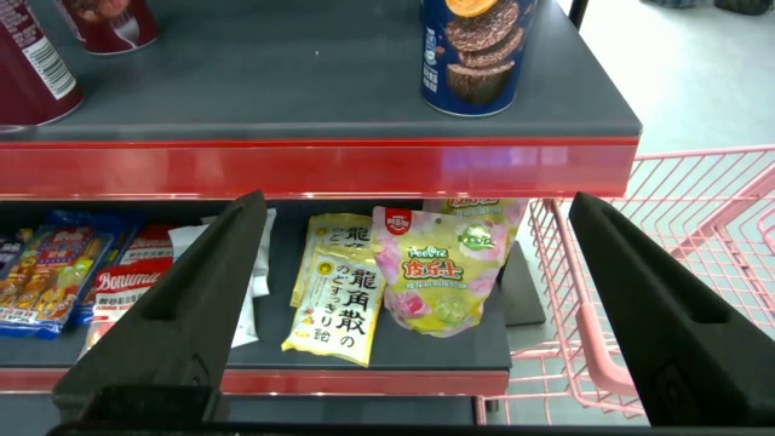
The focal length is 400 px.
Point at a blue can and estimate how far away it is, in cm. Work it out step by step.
Location: (472, 55)
Opposite edges: (423, 55), (522, 58)
Apparent size = sqrt((522 - 423)^2 + (58 - 55)^2) = 99 px
True size ≈ 5.8 cm
Depth = focal length * true size / apparent size = 400 * 5.8 / 99 = 23.4 cm
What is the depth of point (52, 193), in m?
0.277
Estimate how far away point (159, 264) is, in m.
0.651
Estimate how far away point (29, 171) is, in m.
0.272
